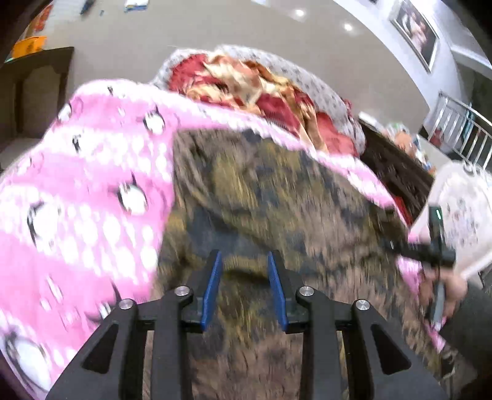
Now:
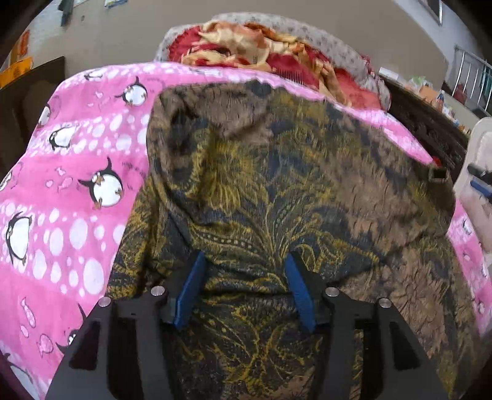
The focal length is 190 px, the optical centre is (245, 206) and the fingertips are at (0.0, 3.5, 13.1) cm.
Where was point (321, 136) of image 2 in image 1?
[293, 181]
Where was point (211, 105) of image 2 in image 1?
[214, 148]
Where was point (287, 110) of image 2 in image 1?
[270, 157]
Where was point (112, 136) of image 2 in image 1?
[134, 155]
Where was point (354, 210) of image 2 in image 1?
[311, 239]
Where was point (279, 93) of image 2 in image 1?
[266, 142]
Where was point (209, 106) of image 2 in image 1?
[213, 148]
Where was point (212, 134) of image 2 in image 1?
[215, 171]
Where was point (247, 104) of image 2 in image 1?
[240, 150]
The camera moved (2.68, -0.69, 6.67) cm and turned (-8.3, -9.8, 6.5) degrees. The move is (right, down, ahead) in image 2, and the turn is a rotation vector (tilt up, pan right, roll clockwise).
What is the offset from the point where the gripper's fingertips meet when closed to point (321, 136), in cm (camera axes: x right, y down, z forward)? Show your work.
In image 1: (293, 181)
Lens distortion: too large to triangulate
Estimated depth ≈ 20.4 cm
Right of the camera ≈ 9.0 cm
Down from the camera ≈ -8.3 cm
From the fingertips = (right, down, depth) - fingertips = (9.0, -8.3, 20.4) - (0.0, 3.5, 13.1) = (9.0, -11.8, 7.3) cm
Is that point where the fingertips would close? no
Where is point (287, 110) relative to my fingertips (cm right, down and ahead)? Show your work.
In image 1: (270, 157)
Lens distortion: too large to triangulate
Estimated depth ≈ 21.0 cm
Right of the camera ≈ 5.2 cm
Down from the camera ≈ -11.8 cm
From the fingertips = (right, down, depth) - fingertips = (5.2, -11.8, 21.0) - (0.0, 3.5, 13.1) = (5.2, -15.3, 7.9) cm
Is that point where the fingertips would close? no
